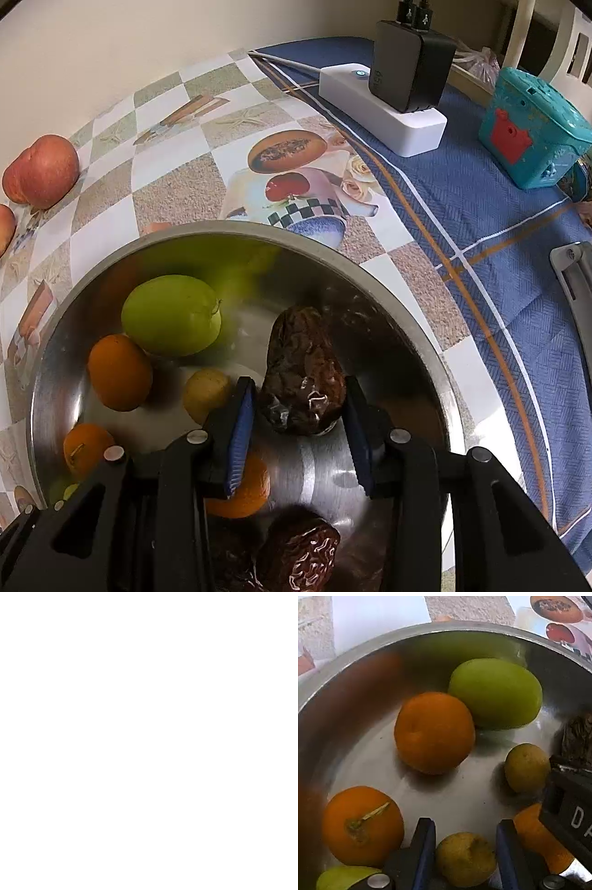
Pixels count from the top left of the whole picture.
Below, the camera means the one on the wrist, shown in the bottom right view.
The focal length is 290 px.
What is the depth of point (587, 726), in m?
0.162
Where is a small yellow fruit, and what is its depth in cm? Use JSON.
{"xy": [465, 858], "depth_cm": 11.0}
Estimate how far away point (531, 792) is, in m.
0.146
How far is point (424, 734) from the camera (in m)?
0.124
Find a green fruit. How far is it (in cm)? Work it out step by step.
Location: (495, 692)
Endpoints: (495, 657), (495, 730)
Apparent span = 730 - 657 = 73 px
Actual span: about 3.8 cm
Distance = focal length * actual span / apparent span = 290 * 3.8 / 73 = 15.1 cm
